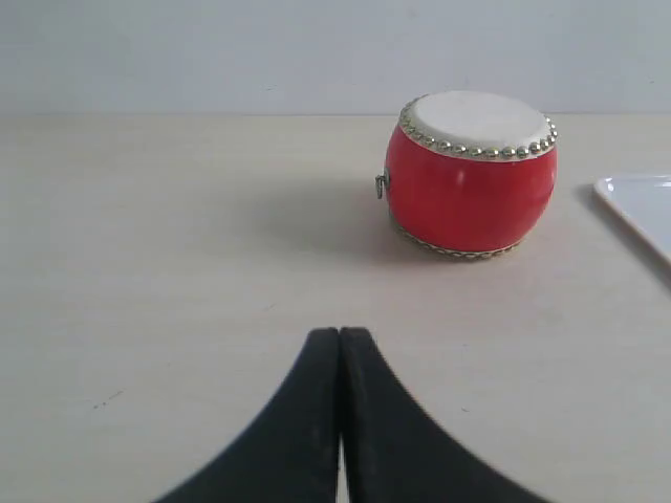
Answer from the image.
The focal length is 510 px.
<question>Which is closer: the red drum at pixel <470, 176>, the tray at pixel <641, 208>? Answer in JSON.</question>
<answer>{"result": "red drum"}</answer>
<question>Which is closer: point <430, 334>, point <53, 149>? Answer in JSON.</question>
<answer>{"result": "point <430, 334>"}</answer>
<question>Which is closer: point <115, 130>, point <19, 438>? Answer in JSON.</question>
<answer>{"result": "point <19, 438>"}</answer>
